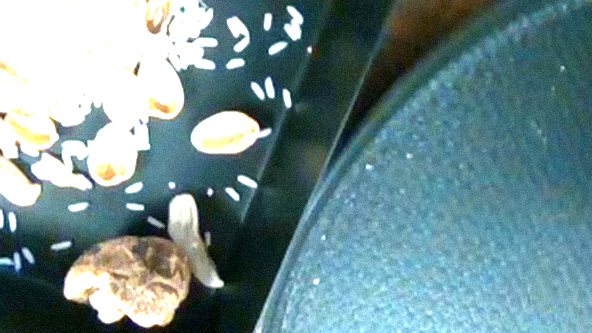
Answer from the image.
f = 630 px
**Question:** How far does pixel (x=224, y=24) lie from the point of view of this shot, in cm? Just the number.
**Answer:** 20.6

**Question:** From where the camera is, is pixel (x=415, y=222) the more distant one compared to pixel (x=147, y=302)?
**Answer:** Yes.

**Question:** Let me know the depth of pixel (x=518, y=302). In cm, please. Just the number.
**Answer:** 24.5

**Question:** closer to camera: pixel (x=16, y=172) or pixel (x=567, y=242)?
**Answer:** pixel (x=16, y=172)

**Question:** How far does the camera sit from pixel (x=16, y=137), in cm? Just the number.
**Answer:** 20.1

